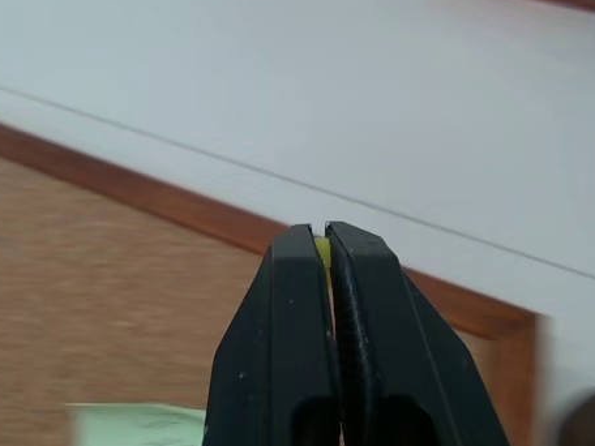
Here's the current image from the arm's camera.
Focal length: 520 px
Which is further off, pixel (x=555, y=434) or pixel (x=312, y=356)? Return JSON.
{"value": "pixel (x=555, y=434)"}

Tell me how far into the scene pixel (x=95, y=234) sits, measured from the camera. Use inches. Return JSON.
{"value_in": 7.7}

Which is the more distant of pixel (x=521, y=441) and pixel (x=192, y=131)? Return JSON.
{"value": "pixel (x=192, y=131)"}

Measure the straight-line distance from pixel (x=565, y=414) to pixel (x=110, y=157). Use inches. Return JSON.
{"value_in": 8.4}

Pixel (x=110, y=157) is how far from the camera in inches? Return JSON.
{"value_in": 9.6}

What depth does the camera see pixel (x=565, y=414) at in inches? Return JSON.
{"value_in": 6.9}

